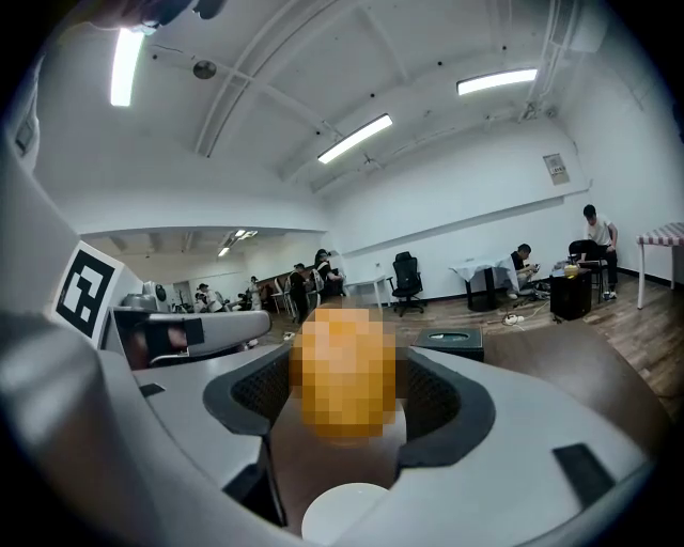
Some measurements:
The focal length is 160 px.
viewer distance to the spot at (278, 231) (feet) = 11.1
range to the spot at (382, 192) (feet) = 11.9
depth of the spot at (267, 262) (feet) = 22.7
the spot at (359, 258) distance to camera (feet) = 14.1
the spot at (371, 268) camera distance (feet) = 13.6
